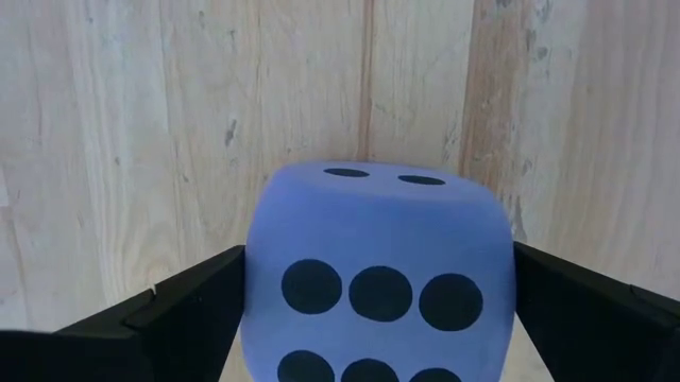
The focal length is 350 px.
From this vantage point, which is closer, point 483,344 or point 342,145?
point 483,344

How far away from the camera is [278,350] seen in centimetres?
9.4

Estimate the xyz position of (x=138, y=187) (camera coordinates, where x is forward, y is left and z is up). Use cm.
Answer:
(16.7, 10.0, 0.4)

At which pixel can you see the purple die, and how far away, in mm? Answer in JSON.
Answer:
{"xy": [378, 277], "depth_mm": 90}

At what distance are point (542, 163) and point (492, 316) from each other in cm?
8.6

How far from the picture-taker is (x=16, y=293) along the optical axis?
19.0 centimetres

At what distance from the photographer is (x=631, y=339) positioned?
0.062m

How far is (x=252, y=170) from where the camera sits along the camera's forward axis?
0.159m

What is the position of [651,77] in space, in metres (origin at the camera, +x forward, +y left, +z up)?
(0.135, -0.123, 0.046)

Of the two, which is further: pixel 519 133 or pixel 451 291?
pixel 519 133

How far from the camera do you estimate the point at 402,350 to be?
9.1cm

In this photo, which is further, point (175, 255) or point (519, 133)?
point (175, 255)

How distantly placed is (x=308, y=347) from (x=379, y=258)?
31mm

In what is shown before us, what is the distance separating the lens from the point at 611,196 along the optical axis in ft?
0.486

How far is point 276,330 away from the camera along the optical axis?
0.094 meters

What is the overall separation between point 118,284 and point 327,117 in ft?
0.472

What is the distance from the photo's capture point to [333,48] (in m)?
0.143

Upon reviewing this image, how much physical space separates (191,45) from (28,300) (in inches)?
6.79
